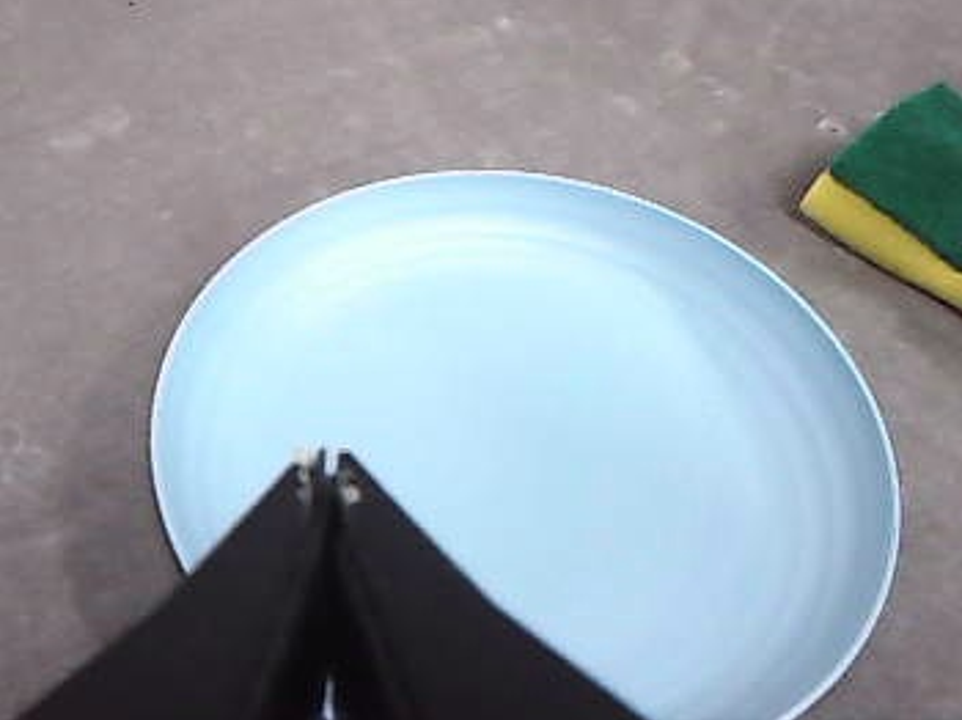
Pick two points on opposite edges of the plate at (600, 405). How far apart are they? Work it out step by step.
Actual size ≈ 20.1 cm
Edges: (190, 308), (894, 545)
Apparent size = √((894 − 190)² + (545 − 308)²) = 743 px
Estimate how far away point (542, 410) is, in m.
0.372
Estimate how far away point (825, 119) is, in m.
0.480
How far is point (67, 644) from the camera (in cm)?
32.1
